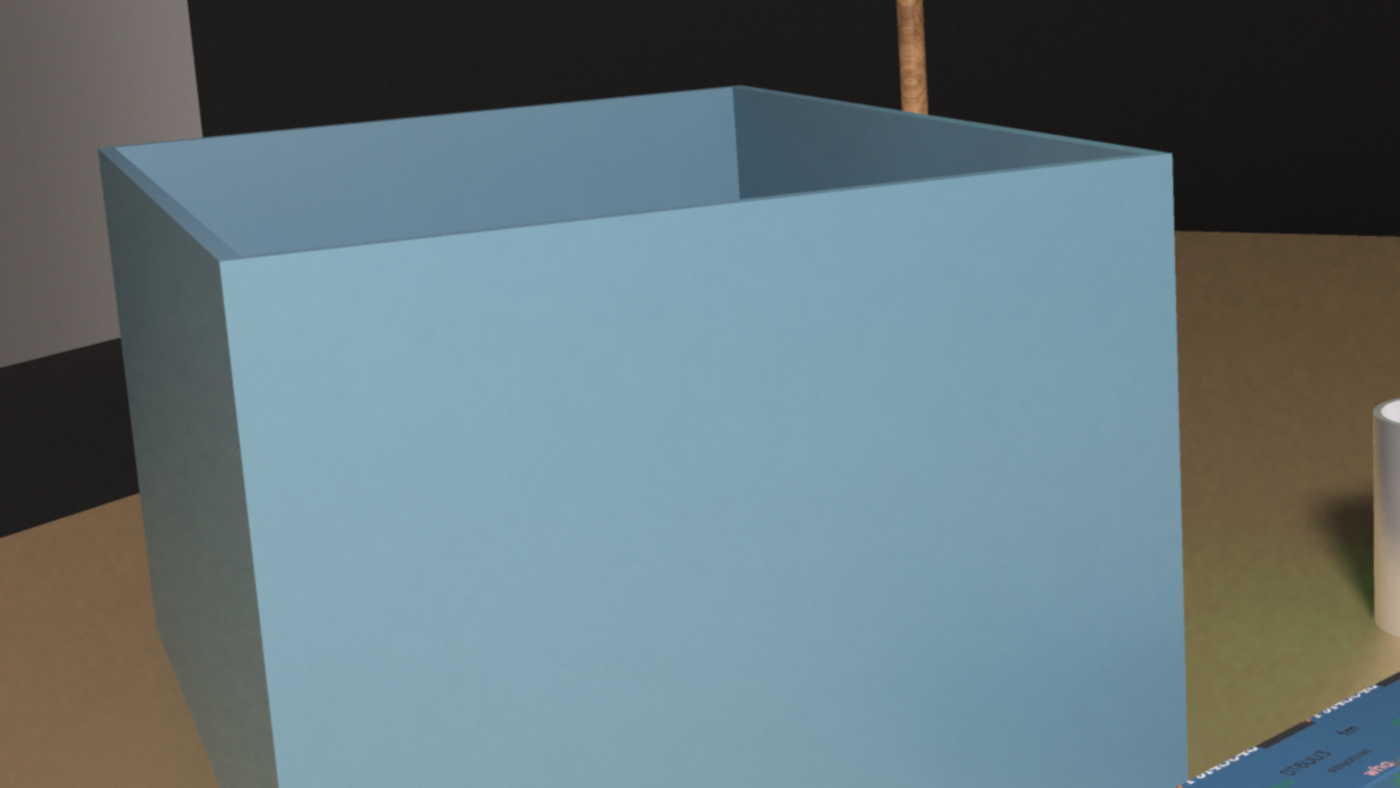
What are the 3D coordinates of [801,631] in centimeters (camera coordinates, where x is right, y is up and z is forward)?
(3.2, -7.4, 72.5)

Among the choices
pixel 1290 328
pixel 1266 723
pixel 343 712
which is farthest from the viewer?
pixel 1290 328

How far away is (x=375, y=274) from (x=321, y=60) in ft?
16.353

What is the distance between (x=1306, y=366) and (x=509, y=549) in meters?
0.866

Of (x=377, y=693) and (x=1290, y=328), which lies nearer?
(x=377, y=693)

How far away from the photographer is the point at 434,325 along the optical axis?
0.669m

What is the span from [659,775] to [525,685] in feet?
0.176

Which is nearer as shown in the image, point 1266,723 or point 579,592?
point 579,592

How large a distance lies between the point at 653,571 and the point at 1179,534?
18.1cm

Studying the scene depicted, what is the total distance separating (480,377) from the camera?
0.676 metres

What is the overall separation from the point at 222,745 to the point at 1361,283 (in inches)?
43.52

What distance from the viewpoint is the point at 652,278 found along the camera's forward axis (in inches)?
27.08

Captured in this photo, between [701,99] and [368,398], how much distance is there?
46.2cm

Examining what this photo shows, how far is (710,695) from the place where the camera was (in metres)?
0.718

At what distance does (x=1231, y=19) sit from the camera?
3797mm

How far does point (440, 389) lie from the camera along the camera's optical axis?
67.3 cm

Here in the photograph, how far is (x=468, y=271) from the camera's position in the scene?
66.9 centimetres

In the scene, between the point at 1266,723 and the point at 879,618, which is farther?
the point at 1266,723

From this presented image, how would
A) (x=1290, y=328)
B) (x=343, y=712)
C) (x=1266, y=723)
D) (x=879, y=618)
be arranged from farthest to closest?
(x=1290, y=328), (x=1266, y=723), (x=879, y=618), (x=343, y=712)

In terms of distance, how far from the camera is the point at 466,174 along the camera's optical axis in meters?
1.066

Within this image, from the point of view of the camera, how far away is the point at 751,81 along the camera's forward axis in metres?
4.567

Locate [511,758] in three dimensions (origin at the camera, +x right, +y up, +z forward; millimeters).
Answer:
(-57, -110, 700)

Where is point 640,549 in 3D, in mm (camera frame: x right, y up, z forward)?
(-18, -47, 702)
